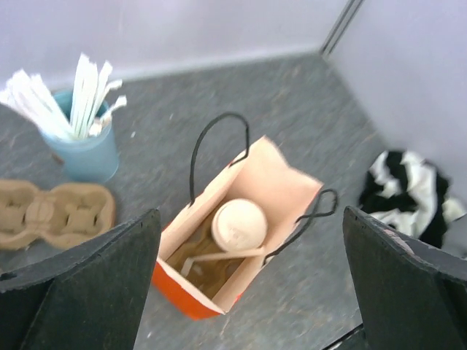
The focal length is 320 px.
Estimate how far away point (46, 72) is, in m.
0.663
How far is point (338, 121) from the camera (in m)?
0.874
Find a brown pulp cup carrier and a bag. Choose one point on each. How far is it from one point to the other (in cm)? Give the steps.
Brown pulp cup carrier: pixel (9, 214), depth ≈ 51.9 cm
Bag: pixel (259, 179), depth ≈ 49.7 cm
Difference across the image ≈ 41.9 cm
Depth difference = 51.9 - 49.7 = 2.2 cm
Straight-line distance = sqrt(difference across the image^2 + depth difference^2) = sqrt(41.9^2 + 2.2^2) = 42.0 cm
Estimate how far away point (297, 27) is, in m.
0.884
